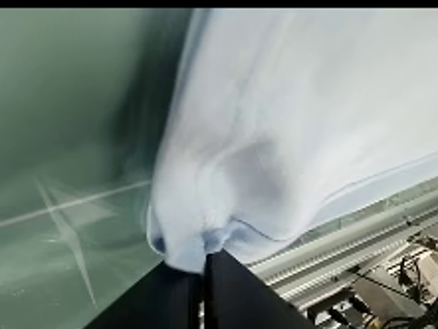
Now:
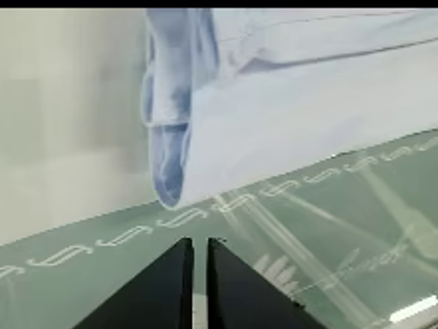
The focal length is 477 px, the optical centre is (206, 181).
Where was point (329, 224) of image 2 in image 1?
out of view
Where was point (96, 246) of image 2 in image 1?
out of view
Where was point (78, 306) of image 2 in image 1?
out of view
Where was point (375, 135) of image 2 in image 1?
out of view
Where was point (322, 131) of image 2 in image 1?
out of view
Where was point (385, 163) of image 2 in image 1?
out of view
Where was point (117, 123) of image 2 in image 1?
out of view
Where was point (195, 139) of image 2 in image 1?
out of view
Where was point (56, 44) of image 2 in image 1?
out of view
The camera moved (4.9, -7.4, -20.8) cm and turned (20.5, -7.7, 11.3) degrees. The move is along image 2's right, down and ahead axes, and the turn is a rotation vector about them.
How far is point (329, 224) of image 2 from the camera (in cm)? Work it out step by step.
Match in image 1: out of view, so can't triangulate
Depth by eye ≈ 35.6 cm
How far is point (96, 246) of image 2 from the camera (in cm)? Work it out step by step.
Match in image 1: out of view, so can't triangulate
Depth by eye ≈ 25.4 cm
